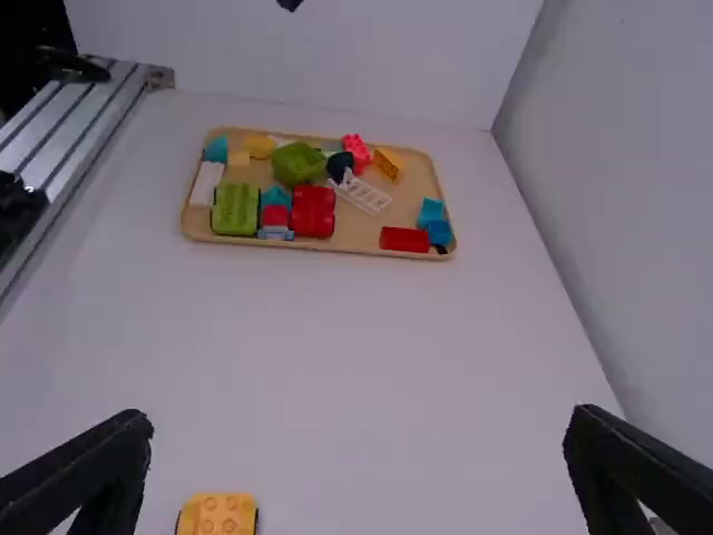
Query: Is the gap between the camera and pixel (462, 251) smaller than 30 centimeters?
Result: no
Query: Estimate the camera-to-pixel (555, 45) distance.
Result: around 72.5 centimeters
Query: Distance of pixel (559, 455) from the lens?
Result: around 44.3 centimeters
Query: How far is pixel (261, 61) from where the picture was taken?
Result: around 77.8 centimeters
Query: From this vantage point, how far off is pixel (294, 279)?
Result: around 54.0 centimeters
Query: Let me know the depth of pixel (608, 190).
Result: around 57.6 centimeters
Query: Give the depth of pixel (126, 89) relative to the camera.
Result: around 70.6 centimeters
